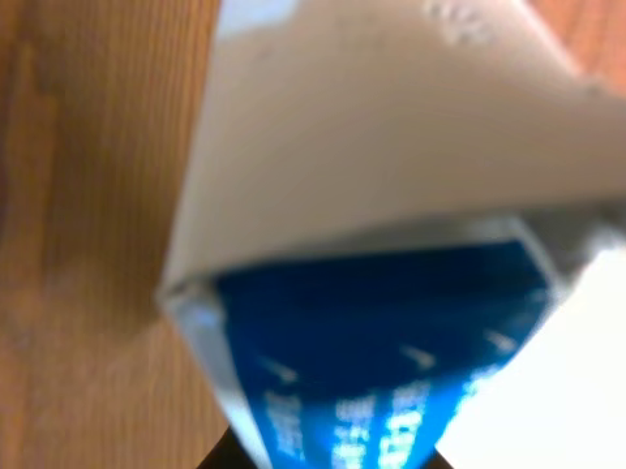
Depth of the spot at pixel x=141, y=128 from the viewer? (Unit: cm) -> It's about 18.9 cm away.
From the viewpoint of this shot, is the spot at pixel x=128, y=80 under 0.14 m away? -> No.
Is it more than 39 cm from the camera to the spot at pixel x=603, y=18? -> No.
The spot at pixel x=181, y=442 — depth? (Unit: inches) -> I'd say 7.7 in.
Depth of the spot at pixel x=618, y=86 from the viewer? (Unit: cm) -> It's roughly 23.7 cm from the lens.
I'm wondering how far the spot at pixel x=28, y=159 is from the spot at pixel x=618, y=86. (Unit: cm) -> That's roughly 30.6 cm.
